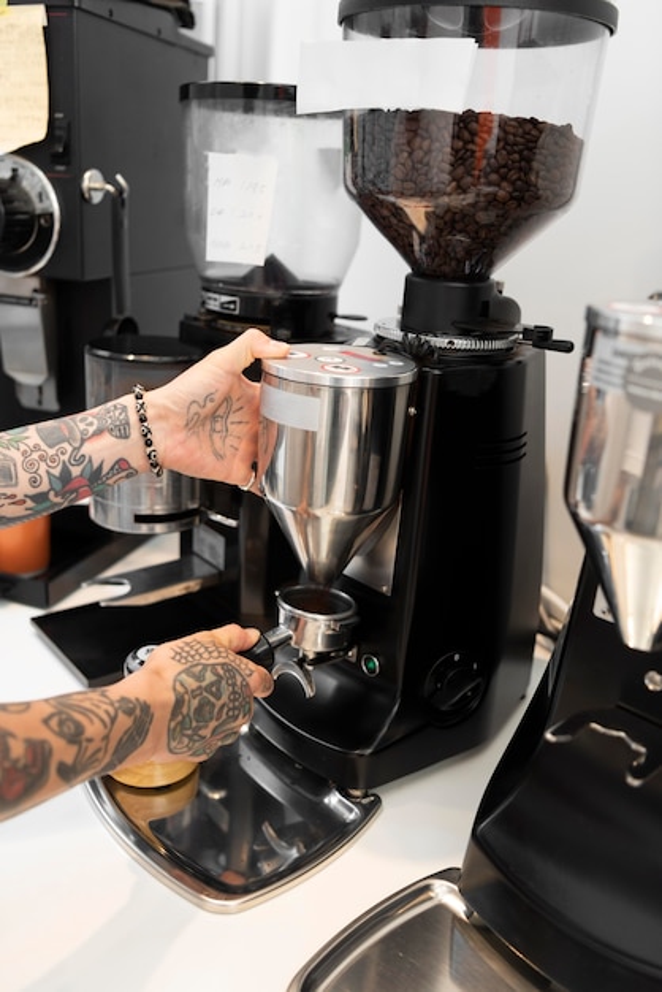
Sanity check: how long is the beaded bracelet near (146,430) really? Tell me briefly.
Around 7.8 cm long.
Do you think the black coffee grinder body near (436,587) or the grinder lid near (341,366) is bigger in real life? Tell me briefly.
The black coffee grinder body is bigger.
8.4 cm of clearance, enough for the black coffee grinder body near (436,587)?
no
